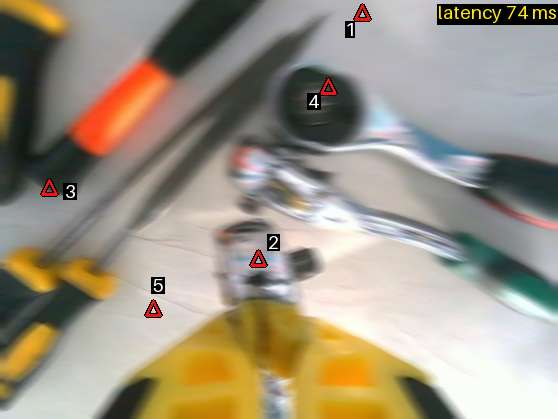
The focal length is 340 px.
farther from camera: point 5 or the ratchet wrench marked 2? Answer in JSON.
{"result": "point 5"}
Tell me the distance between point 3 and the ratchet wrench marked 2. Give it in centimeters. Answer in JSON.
{"result_cm": 7.0}
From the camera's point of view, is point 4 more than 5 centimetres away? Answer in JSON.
{"result": true}
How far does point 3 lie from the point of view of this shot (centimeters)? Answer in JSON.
{"result_cm": 10.2}
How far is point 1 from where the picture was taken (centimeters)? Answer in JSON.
{"result_cm": 11.2}
